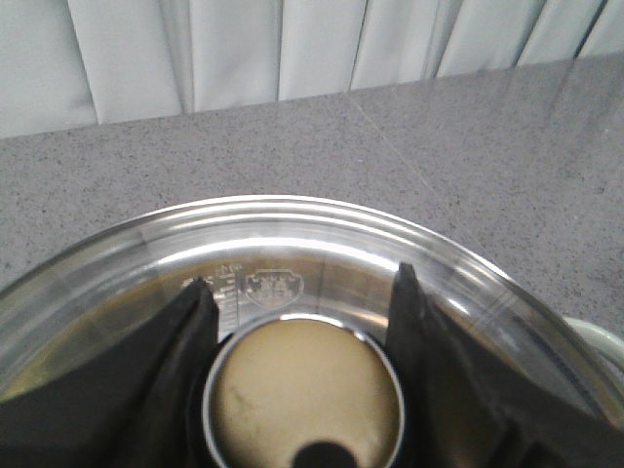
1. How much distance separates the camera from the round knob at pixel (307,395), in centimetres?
~9.4 centimetres
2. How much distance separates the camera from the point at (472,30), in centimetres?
~59.3 centimetres
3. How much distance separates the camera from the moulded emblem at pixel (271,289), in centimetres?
~21.8 centimetres
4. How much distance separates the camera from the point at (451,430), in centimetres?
~8.4 centimetres
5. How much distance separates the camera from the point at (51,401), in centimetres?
~6.8 centimetres
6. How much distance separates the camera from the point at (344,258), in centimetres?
~21.5 centimetres
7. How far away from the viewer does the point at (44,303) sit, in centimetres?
~17.5 centimetres
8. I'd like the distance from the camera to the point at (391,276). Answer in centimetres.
~20.9 centimetres
